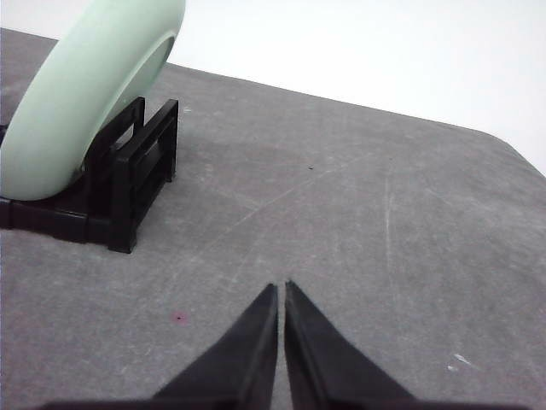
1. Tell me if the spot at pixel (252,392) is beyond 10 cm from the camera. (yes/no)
No
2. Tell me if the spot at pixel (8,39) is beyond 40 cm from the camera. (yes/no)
Yes
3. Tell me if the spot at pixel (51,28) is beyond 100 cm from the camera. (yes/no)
No
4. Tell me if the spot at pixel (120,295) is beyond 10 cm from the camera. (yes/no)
Yes
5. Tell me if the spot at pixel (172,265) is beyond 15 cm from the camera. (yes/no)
Yes
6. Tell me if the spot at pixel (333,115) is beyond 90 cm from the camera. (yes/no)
No
